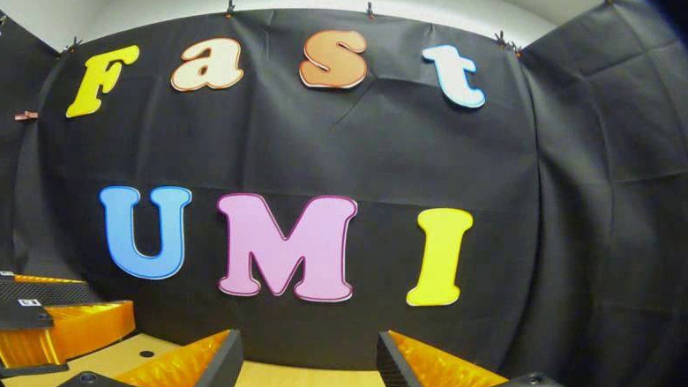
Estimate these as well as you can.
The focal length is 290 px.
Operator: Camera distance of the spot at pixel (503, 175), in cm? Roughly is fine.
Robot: Roughly 75 cm.
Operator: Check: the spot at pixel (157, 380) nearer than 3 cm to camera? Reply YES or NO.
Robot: NO.
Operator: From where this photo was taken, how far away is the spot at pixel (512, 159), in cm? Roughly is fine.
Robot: 76 cm from the camera.
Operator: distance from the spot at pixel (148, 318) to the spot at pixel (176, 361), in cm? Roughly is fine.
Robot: About 90 cm.
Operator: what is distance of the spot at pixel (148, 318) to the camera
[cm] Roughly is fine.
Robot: Around 67 cm.
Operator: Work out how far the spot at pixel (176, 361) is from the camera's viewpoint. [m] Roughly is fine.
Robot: Maybe 0.08 m.
